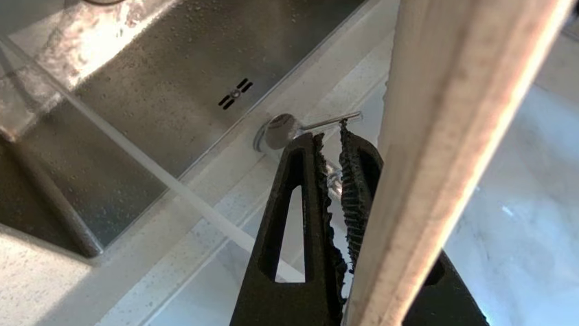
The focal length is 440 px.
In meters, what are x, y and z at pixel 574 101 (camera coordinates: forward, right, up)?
(0.619, 0.403, 0.087)

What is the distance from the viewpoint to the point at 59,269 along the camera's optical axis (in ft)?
1.408

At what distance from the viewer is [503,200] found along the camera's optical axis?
22.49 inches

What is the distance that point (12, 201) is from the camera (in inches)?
16.63

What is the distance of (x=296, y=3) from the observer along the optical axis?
0.600 m

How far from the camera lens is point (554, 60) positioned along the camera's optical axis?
64.8 centimetres

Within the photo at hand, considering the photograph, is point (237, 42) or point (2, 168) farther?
point (237, 42)

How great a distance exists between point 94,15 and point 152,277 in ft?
1.094

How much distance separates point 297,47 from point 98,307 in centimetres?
40.6

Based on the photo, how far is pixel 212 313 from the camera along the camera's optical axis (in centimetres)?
55.3

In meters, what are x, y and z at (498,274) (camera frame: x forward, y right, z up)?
(0.536, 0.256, -0.137)

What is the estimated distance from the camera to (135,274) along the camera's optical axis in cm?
54.6

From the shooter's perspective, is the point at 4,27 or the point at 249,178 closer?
the point at 4,27

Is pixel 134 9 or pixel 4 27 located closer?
pixel 4 27

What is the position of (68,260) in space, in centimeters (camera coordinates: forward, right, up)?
(43.3, -21.9, -9.6)

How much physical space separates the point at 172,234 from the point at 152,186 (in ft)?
0.236

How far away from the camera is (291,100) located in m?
0.570

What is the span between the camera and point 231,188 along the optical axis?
1.920 feet

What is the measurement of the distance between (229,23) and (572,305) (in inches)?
21.82

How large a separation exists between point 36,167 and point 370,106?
1.475ft

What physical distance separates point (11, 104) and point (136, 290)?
0.273 metres
